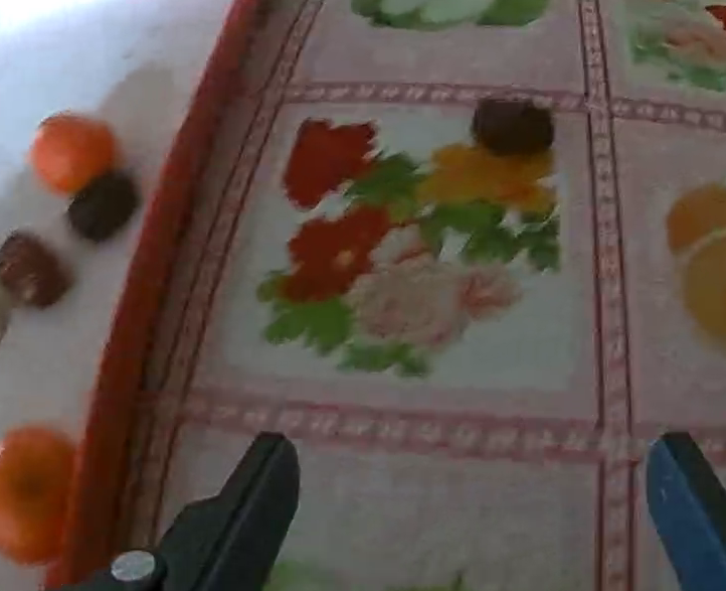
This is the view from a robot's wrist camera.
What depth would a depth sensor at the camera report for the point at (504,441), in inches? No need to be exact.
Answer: About 6 in
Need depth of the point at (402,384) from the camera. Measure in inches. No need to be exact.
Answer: About 6 in
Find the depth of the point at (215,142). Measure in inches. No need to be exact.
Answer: About 9 in
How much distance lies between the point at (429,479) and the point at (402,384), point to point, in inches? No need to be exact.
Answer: About 1 in
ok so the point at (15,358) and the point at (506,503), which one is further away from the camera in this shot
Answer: The point at (15,358)
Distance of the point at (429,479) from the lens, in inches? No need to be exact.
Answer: About 6 in
